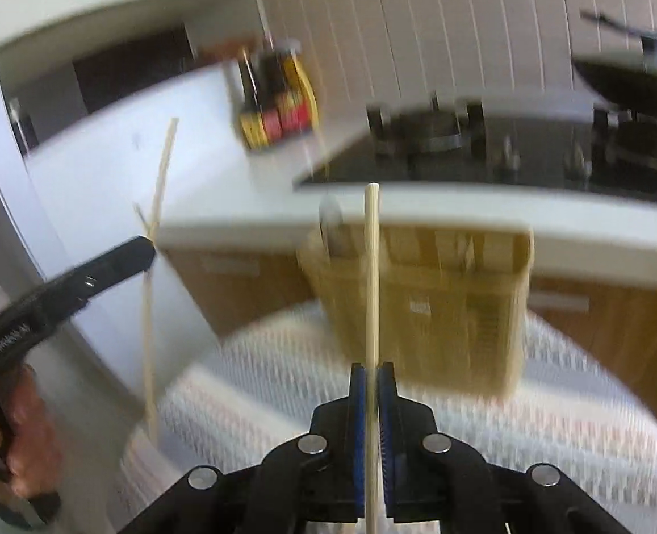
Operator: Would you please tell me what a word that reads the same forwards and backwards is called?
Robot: A palindrome.
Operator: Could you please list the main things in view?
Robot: Gripper, chopsticks, basket, striped cloth, stove, pan, bottles, another gripping tool, and a hand.
Operator: How far into the scene is the tan utensil basket @ (448, 315), counting from the camera? No need to be exact. Reply in plain English.
Robot: Roughly 238 millimetres from the viewpoint.
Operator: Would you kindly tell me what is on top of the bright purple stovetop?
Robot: The stovetop is black, with cookware on it.
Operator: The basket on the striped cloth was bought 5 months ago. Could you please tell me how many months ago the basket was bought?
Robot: The basket was bought 5 months ago.
Operator: The spot at pixel (313, 173) — depth? No need to be exact. Reply in plain English.
Robot: I'd estimate 570 millimetres.
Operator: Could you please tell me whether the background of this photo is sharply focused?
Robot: No, the background looks soft and somewhat blurry.
